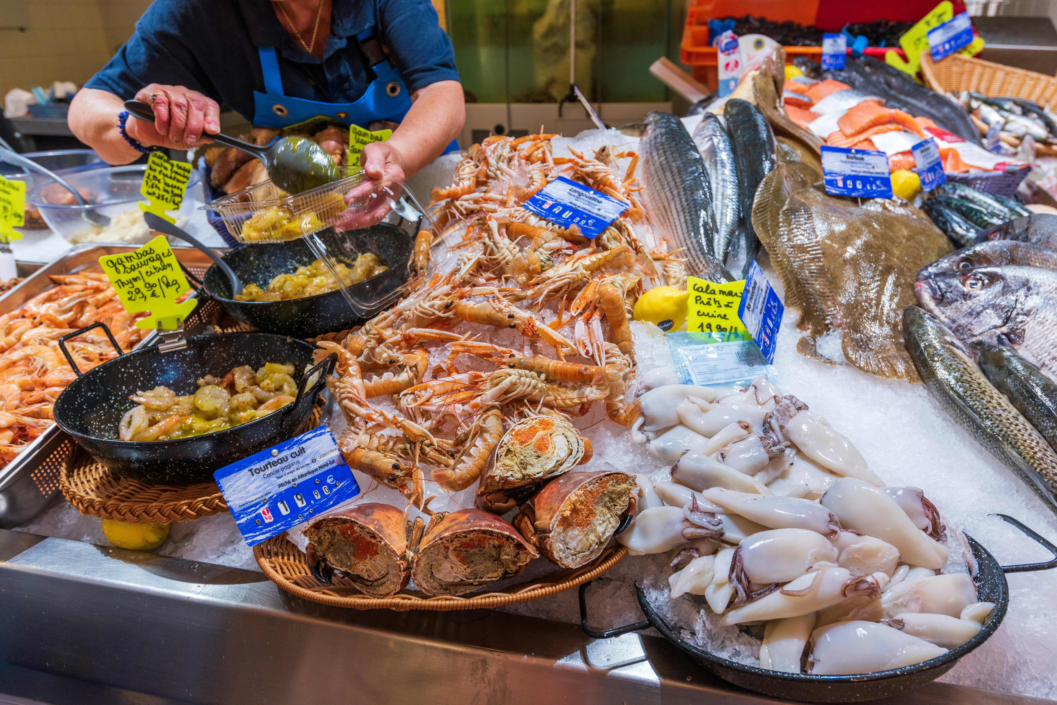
Q: From the camera, how far is the spot at column 411, row 332?
A: roughly 717 mm
Q: Say how far the wicker basket at column 406, row 600 is from the spot at column 411, row 332.
A: roughly 313 mm
Q: Quick one: the price tag holder at column 286, row 484 nearer the lens than the wicker basket at column 406, row 600? (yes/no)
A: no
Q: What's the range from the camera to the spot at column 121, row 539?
A: roughly 605 mm
Q: What's the z-distance of the spot at column 1030, row 496 from the camera?
A: roughly 615 mm
Q: Range to the spot at column 565, row 278?
A: roughly 750 mm
